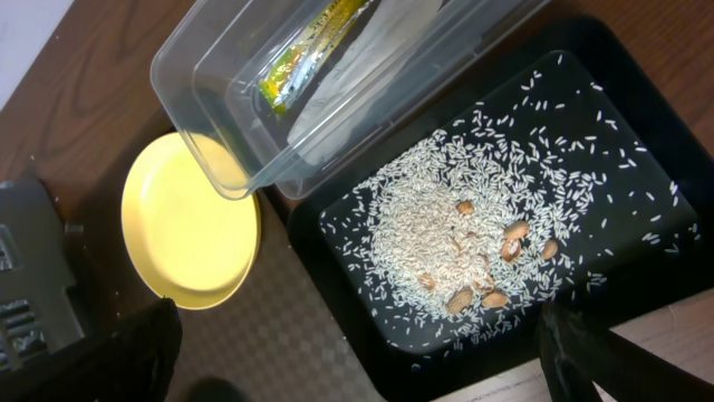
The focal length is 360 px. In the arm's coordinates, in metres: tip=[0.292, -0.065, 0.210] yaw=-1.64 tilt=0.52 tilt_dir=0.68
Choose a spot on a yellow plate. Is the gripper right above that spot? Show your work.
Yellow plate: at (192, 230)
Going straight down, the gripper lands at: (450, 228)
Gap right in the image ≈ -0.274 m
Gap up in the image ≈ -0.019 m
Image right, in the arm's axes = (cos(yaw), sin(yaw)) = (cos(-1.64), sin(-1.64)) = (-0.069, -0.998)
Image up, in the arm's axes = (-sin(yaw), cos(yaw)) = (0.998, -0.069)
Move = gap right × image right + gap up × image up = -0.274 × (-0.069, -0.998) + (-0.019) × (0.998, -0.069) = (0.000, 0.275) m
New position = tip + move = (0.292, -0.065) + (0.000, 0.275) = (0.292, 0.210) m
Length of the move = √(0.000² + 0.275²) = 0.275 m
Lined up (within 0.02 m)? 0.275 ≥ 0.02, so no
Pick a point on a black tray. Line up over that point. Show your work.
Black tray: at (658, 279)
Going straight down, the gripper lands at: (450, 228)
Gap right in the image ≈ 0.139 m
Gap up in the image ≈ -0.027 m
Image right, in the arm's axes = (cos(yaw), sin(yaw)) = (cos(-1.64), sin(-1.64)) = (-0.069, -0.998)
Image up, in the arm's axes = (-sin(yaw), cos(yaw)) = (0.998, -0.069)
Move = gap right × image right + gap up × image up = 0.139 × (-0.069, -0.998) + (-0.027) × (0.998, -0.069) = (-0.037, -0.137) m
New position = tip + move = (0.292, -0.065) + (-0.037, -0.137) = (0.255, -0.202) m
Length of the move = √((-0.037)² + (-0.137)²) = 0.142 m
Already lined up (within 0.02 m)? 0.142 ≥ 0.02, so no
